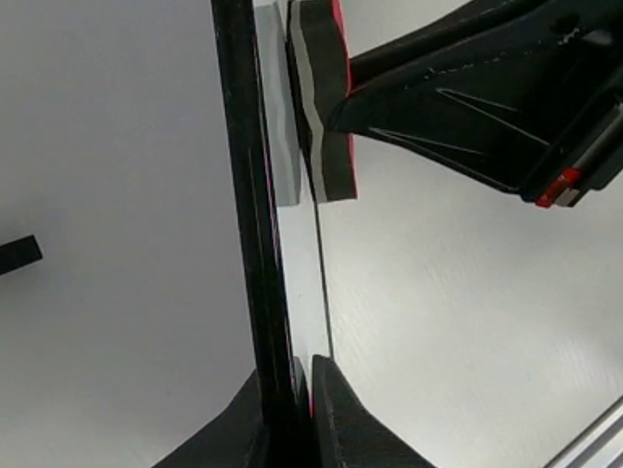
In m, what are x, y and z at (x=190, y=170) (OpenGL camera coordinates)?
(-0.068, 0.035, -0.359)

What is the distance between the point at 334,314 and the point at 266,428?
304 mm

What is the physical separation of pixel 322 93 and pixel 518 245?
0.28 meters

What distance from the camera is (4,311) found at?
0.32 m

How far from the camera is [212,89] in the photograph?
363 millimetres

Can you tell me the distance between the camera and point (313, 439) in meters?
0.11

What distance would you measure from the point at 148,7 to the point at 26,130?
0.09 m

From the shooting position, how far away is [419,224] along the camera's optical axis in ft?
1.39

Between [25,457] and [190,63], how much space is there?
23.1cm

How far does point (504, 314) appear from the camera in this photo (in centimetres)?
45.7

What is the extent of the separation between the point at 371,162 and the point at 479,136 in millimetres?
167

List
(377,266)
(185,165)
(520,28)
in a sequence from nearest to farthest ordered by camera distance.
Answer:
(520,28), (185,165), (377,266)

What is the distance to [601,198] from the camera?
0.49 metres

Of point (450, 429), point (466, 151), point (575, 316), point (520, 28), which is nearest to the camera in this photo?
point (520, 28)

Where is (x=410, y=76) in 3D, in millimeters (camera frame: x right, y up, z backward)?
(34, 54, -226)

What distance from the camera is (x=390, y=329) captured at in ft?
1.37

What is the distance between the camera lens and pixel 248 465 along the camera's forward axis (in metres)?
0.08

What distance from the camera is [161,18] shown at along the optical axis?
0.35m

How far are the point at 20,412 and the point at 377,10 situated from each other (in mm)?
312

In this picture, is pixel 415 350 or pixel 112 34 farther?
pixel 415 350

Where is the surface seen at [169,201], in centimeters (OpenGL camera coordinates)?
(-7.9, 1.7, -35.5)

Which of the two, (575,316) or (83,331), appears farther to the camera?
(575,316)

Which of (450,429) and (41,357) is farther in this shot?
(450,429)
